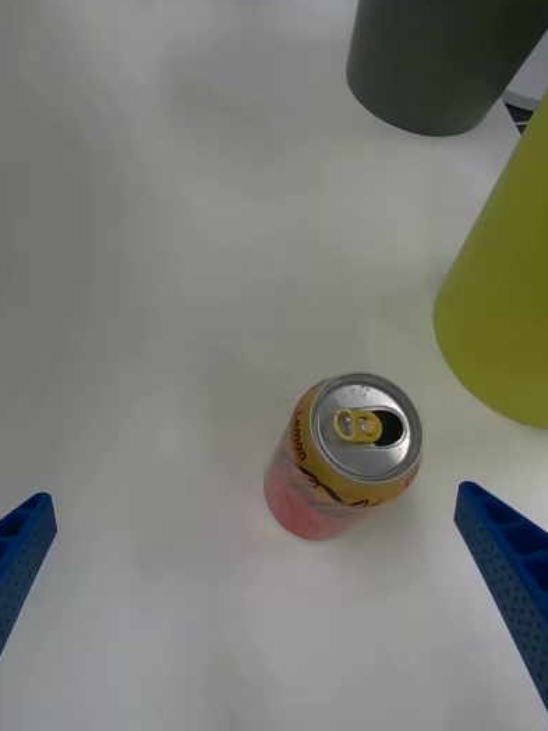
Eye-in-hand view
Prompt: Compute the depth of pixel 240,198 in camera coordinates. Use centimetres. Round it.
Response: 48 centimetres.

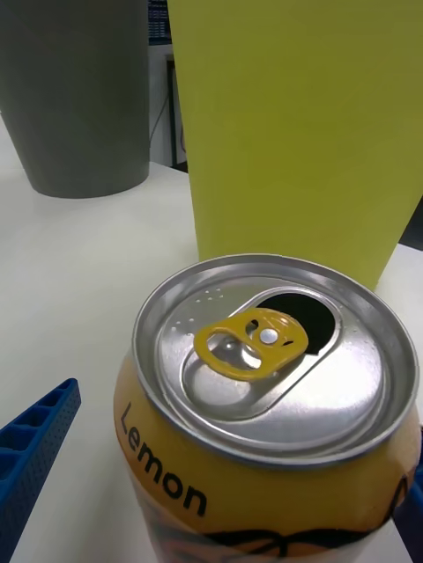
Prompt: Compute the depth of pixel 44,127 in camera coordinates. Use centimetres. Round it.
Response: 37 centimetres.

